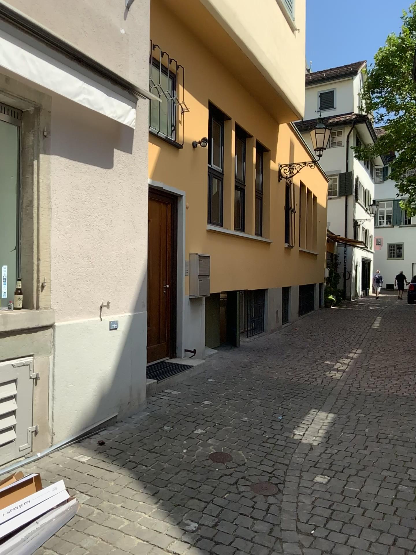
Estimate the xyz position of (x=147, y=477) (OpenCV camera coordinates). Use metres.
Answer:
(-0.43, 1.40, 3.23)

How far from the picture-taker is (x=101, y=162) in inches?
160

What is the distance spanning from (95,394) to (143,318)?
2.97 feet

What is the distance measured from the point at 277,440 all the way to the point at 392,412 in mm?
1500

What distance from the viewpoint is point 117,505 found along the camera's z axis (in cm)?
285

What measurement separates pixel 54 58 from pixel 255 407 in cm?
371

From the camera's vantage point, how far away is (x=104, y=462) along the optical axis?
134 inches

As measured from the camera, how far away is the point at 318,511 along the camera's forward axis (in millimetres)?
2902

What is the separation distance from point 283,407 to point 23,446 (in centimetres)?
268

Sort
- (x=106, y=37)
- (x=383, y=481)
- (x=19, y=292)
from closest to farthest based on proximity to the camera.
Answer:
(x=383, y=481) → (x=19, y=292) → (x=106, y=37)

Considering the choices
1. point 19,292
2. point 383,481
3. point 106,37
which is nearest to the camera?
point 383,481

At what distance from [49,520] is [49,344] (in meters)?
1.41

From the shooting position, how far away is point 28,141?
3525 mm

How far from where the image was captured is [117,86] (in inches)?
160

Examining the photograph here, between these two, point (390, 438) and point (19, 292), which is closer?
point (19, 292)

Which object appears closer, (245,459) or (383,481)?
(383,481)

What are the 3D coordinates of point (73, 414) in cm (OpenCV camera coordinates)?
(-112, 114, 382)

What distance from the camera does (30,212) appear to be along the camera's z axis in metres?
3.56

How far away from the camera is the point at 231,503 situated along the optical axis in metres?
2.97

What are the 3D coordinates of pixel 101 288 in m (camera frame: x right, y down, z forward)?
(-0.96, 0.11, 4.13)

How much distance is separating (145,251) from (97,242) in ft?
2.42

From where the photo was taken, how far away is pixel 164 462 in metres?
3.49
